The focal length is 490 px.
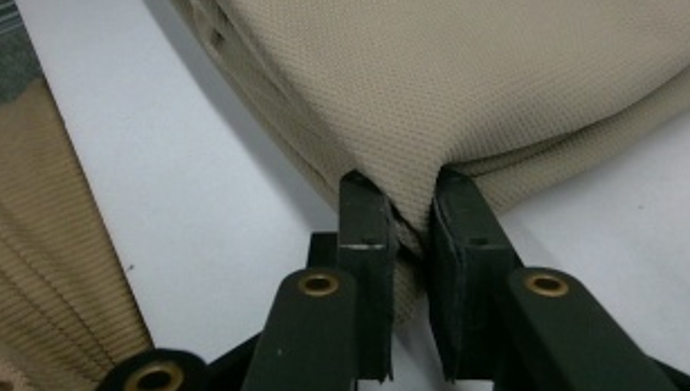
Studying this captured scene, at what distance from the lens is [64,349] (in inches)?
7.70

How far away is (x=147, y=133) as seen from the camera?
13.2cm

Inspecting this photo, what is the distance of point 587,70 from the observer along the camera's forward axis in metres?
0.101

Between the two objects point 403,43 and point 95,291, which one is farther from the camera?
point 95,291

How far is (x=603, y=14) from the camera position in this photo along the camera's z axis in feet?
0.383

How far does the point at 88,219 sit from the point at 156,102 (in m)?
0.104

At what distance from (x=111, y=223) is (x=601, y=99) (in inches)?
4.51

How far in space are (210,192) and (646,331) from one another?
4.09 inches

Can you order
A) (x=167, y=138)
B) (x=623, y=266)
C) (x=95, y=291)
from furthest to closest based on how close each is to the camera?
1. (x=95, y=291)
2. (x=167, y=138)
3. (x=623, y=266)

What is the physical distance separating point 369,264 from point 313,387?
2.5 cm

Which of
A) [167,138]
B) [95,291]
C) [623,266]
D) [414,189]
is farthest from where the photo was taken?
[95,291]

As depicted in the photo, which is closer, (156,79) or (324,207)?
(324,207)

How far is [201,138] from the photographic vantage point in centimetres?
13.0

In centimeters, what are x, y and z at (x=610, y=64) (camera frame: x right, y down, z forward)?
(5.8, -2.9, 10.3)

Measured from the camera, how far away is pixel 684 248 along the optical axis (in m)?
0.111

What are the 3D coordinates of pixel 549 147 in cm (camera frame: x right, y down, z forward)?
(4.4, -1.0, 10.3)

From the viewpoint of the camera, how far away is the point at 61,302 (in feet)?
0.675

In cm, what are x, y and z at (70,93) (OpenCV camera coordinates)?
(-7.8, -2.9, 13.9)

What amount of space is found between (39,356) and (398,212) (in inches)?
7.00

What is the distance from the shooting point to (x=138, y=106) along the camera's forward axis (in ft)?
0.446

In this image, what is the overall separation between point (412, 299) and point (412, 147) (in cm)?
2.9

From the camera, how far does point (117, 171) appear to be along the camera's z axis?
0.126 meters

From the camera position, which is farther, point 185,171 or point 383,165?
point 185,171
